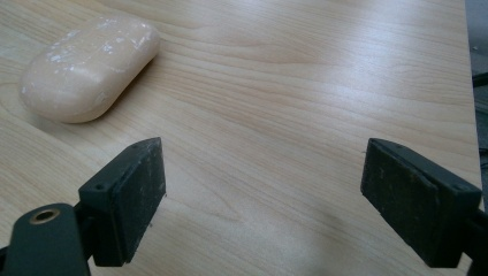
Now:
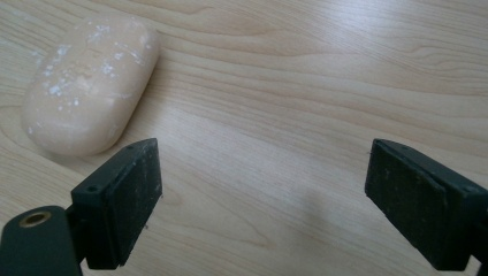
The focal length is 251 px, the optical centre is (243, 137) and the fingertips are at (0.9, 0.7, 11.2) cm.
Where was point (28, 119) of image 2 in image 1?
[24, 80]
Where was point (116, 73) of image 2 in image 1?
[114, 51]
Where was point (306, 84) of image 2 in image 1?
[292, 85]
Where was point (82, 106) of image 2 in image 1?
[76, 71]
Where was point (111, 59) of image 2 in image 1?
[112, 41]
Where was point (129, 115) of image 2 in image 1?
[119, 90]
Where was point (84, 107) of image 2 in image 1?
[78, 73]
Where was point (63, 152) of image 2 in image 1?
[49, 111]
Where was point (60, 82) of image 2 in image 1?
[62, 53]
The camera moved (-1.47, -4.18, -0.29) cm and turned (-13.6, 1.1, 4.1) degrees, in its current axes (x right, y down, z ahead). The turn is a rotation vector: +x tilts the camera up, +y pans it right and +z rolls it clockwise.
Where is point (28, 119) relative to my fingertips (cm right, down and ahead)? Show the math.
Match in image 1: (24, 80)
Lens distortion: small
With the camera's turn undone = (24, 80) rotated by (13.6, -1.1, -4.1) degrees = (-9, 29)
Disparity in y = 29 - 119 = -90 px
Pixels from centre = 29 - 137 = -108 px
Depth = (focal length * move down - pixels from centre * move ahead) / disparity = (251 * (-4.18) - (-108) * (-0.29)) / (-90) = (-1049.18 - 31.32) / (-90) = -1080.5 / (-90) = 12.0 cm
Right of the camera = (x - centre x) * depth / focal length = (28 - 243) * 12.0 / 251 = -10.3 cm
Down from the camera = (y - centre y) * depth / focal length = (119 - 137) * 12.0 / 251 = -0.9 cm
From the fingertips = (right, down, depth) - fingertips = (-10.3, -0.9, 12.0) - (0.9, 0.7, 11.2) = (-11.2, -1.6, 0.8) cm
Between the fingers? no
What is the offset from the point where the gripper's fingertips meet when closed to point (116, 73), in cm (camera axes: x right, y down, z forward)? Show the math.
Match in image 1: (114, 51)
Lens distortion: small
With the camera's turn undone = (114, 51) rotated by (13.6, -1.1, -4.1) degrees = (83, -13)
Disparity in y = -13 - 73 = -86 px
Pixels from centre = -13 - 137 = -150 px
Depth = (focal length * move down - pixels from centre * move ahead) / disparity = (251 * (-4.18) - (-150) * (-0.29)) / (-86) = (-1049.18 - 43.5) / (-86) = -1092.68 / (-86) = 12.7 cm
Right of the camera = (x - centre x) * depth / focal length = (116 - 243) * 12.7 / 251 = -6.4 cm
Down from the camera = (y - centre y) * depth / focal length = (73 - 137) * 12.7 / 251 = -3.2 cm
From the fingertips = (right, down, depth) - fingertips = (-6.4, -3.2, 12.7) - (0.9, 0.7, 11.2) = (-7.3, -3.9, 1.5) cm
Between the fingers? no
